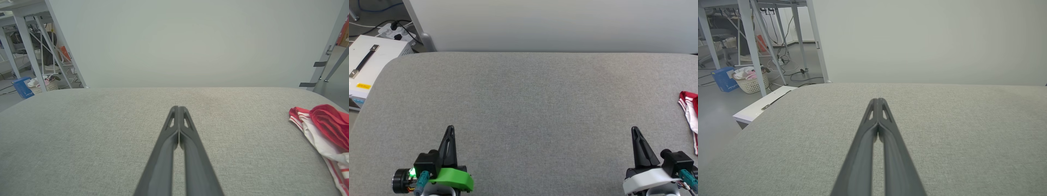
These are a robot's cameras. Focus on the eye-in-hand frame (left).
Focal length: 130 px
How far away does point column 305, row 166 sit from the point where this was shot, in centimetres? Format: JSON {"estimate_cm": 19.1}
What distance separates point column 25, row 77 from the camera, in centimetres? Format: JSON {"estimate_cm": 142.1}
Say the depth of point column 183, row 62. (Unit: centimetres) Format: JSON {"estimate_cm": 62.0}
what depth is point column 108, row 117 at
(Unit: centimetres) Format: JSON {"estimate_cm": 32.9}
